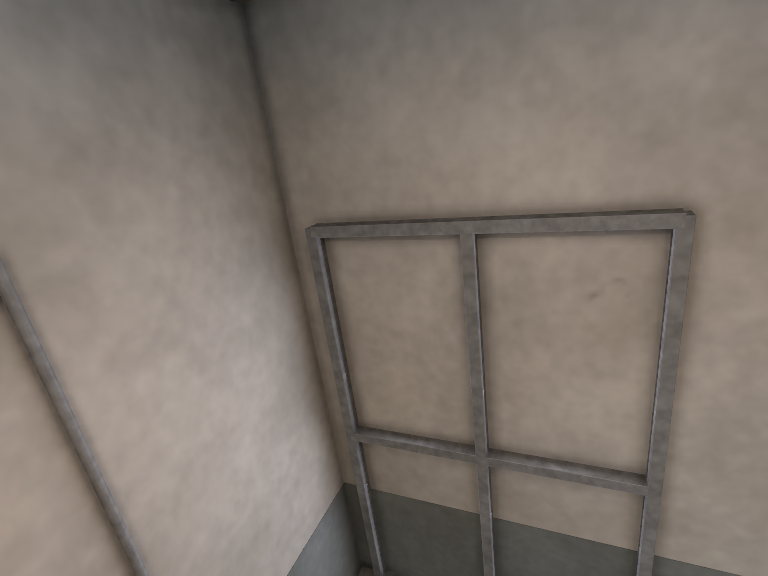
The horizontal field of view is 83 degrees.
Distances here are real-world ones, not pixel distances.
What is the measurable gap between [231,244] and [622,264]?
0.85 meters

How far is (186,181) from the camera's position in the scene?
2.894 feet

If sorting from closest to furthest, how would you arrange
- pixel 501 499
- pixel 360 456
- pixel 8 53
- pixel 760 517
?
pixel 8 53, pixel 760 517, pixel 501 499, pixel 360 456

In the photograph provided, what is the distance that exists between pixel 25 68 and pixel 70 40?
9.2 centimetres

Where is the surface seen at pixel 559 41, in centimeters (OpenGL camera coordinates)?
(32.5, 45.6, -80.5)

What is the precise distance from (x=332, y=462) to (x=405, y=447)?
0.991 feet

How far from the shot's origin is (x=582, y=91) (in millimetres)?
821

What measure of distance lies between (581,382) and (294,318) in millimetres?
764

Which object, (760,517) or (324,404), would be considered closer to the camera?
(760,517)

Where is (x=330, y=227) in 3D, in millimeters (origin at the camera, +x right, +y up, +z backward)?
(-136, 153, -1103)

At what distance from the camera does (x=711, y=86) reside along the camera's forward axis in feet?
2.45

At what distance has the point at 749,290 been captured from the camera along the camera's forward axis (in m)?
0.84

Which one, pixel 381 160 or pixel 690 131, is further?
pixel 381 160

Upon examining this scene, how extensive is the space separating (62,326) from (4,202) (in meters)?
0.19

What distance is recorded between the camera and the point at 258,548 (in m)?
1.11

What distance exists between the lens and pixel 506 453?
46.99 inches

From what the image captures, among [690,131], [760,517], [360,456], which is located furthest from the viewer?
[360,456]

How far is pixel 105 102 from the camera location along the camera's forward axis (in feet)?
2.39

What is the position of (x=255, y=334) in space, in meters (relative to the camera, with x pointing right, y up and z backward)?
(-0.320, -0.116, -1.084)

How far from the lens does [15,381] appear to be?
0.62m

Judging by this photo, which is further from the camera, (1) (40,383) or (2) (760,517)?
(2) (760,517)

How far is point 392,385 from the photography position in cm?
127.3

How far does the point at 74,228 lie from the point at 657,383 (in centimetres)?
115.8
